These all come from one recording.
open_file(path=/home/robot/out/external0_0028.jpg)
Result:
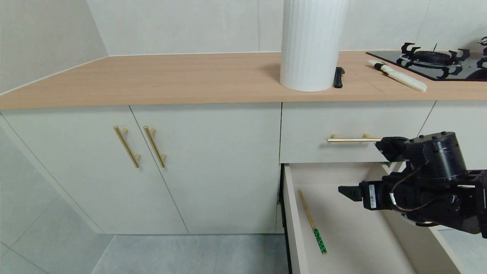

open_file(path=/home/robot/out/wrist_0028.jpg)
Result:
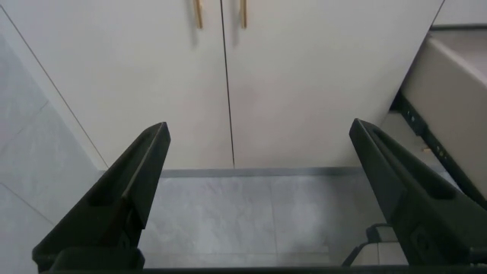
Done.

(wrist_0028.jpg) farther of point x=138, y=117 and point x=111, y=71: point x=138, y=117
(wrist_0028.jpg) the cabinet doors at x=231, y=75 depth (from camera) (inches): 21.4
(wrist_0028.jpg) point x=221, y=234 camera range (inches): 28.9
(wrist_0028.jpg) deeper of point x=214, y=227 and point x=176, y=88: point x=214, y=227
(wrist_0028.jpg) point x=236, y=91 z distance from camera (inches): 22.7
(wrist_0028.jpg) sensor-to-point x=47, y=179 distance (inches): 22.9
